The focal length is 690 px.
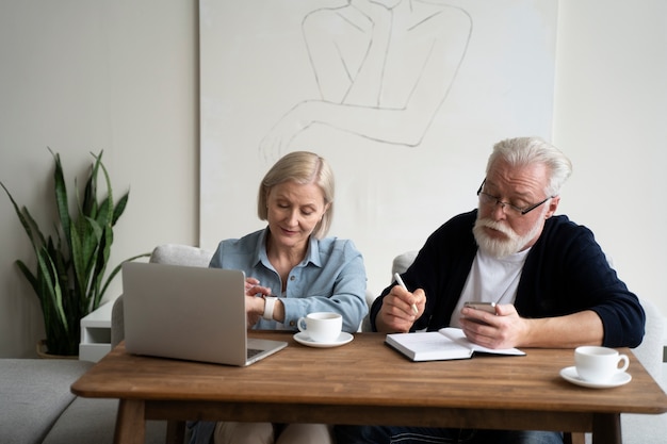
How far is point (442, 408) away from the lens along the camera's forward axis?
1.42 metres

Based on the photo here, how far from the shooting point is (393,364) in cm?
162

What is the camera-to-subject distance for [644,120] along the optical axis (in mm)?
3436

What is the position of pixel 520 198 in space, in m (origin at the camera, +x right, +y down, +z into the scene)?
(0.54, -0.07, 2.01)

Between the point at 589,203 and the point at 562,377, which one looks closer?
the point at 562,377

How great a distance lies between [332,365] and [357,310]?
0.47m

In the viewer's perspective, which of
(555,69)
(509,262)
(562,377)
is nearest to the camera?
(562,377)

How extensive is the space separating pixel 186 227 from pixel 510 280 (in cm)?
201

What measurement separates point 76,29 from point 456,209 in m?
2.16

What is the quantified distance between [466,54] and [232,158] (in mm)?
1285

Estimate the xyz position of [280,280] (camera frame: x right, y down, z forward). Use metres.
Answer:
(-0.16, 0.18, 2.16)

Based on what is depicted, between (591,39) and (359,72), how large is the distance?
3.80 feet

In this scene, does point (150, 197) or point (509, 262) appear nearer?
point (509, 262)

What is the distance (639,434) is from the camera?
7.11ft

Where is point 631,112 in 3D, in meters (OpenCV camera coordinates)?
(1.48, -0.55, 3.44)

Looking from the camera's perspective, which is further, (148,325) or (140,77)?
(140,77)

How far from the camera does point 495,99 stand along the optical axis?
11.4ft

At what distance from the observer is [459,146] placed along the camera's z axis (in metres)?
3.50

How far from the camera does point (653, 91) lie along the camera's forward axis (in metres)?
3.42

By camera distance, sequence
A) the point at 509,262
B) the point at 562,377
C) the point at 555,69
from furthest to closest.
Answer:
1. the point at 555,69
2. the point at 509,262
3. the point at 562,377

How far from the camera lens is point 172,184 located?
361 cm

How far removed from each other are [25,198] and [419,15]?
226 centimetres

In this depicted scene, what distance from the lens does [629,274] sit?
3.51 meters
